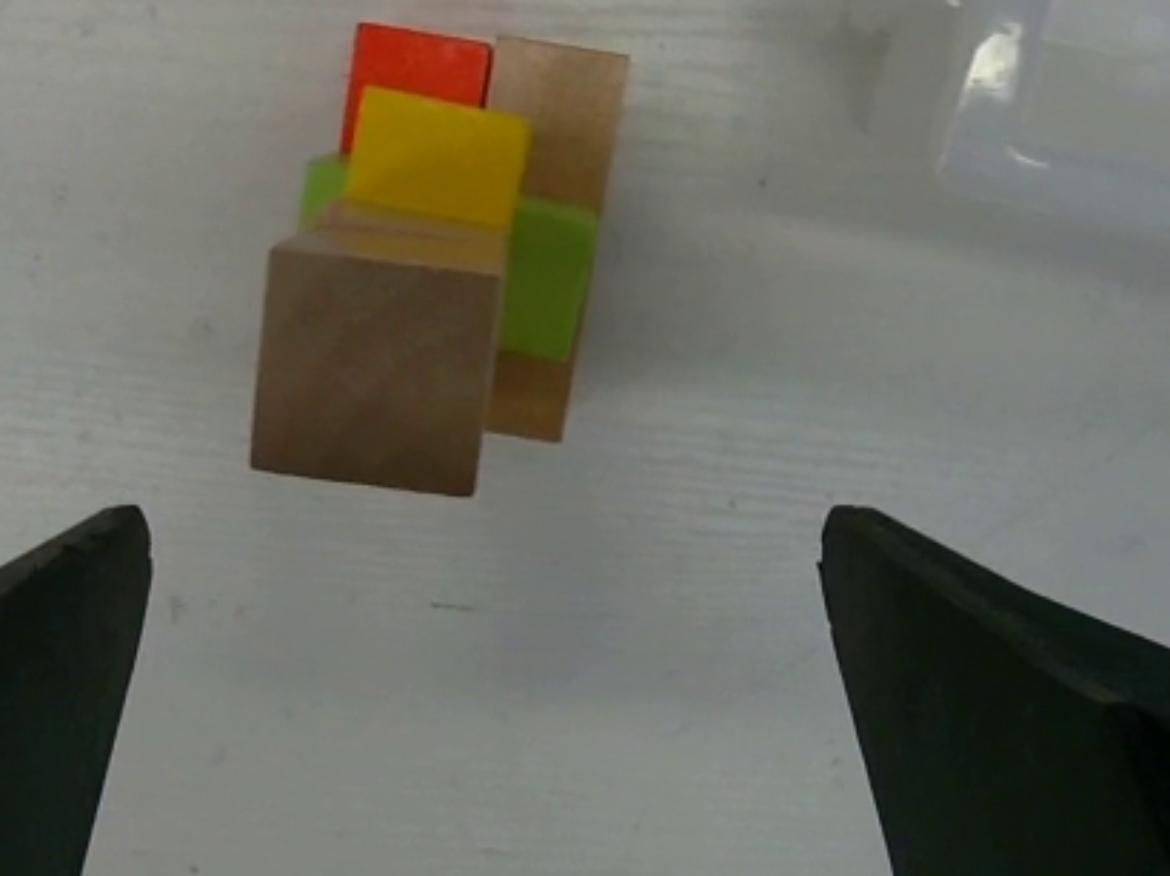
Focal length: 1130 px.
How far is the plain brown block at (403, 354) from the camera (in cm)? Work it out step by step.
Real size: about 2.5 cm
Edges: (263, 339), (492, 365)
Size in pixels = sqrt((492 - 263)^2 + (365 - 339)^2) = 230 px
Distance from the camera = focal length * real size / size in pixels = 1130 * 2.5 / 230 = 12.3 cm
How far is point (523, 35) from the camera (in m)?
0.228
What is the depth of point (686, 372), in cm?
24.1
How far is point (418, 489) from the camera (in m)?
0.124
